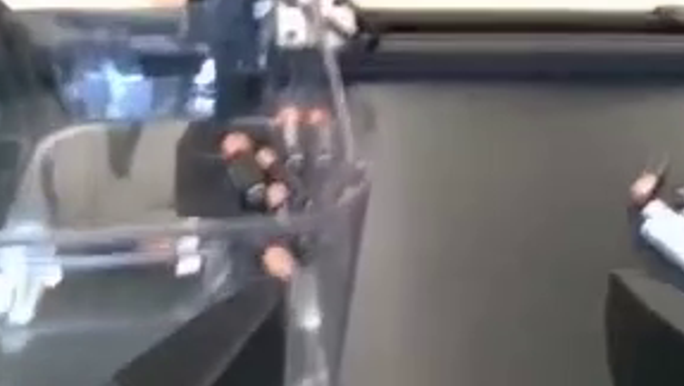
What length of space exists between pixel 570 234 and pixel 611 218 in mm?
29

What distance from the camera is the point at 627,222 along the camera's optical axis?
1.296 ft

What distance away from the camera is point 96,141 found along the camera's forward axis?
17.78 inches

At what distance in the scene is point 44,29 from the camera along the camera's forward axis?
46.8cm

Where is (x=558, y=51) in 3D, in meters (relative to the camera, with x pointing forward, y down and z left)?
(0.535, -0.100, -0.154)

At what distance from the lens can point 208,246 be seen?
0.760ft

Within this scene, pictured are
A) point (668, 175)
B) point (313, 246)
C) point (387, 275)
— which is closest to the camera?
point (313, 246)

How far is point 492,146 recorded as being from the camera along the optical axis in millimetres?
456

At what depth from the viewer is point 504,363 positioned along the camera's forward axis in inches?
12.45

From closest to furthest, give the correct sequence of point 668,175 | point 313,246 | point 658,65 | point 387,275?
point 313,246
point 387,275
point 668,175
point 658,65

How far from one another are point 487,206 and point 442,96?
0.123 meters

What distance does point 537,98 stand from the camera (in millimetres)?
504

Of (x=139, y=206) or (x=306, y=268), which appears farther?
(x=139, y=206)

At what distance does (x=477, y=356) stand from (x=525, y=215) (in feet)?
0.349

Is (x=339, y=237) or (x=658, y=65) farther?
(x=658, y=65)

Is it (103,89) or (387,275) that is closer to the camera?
(387,275)

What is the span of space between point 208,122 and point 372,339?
0.663 ft

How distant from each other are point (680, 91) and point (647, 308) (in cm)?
48.1

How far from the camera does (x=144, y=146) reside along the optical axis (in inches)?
17.63

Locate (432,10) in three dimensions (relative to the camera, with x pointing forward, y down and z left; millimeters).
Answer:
(583, -139, -70)

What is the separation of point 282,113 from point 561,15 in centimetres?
26.0

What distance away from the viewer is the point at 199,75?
0.483m

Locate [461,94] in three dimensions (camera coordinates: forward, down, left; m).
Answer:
(0.509, -0.066, -0.080)
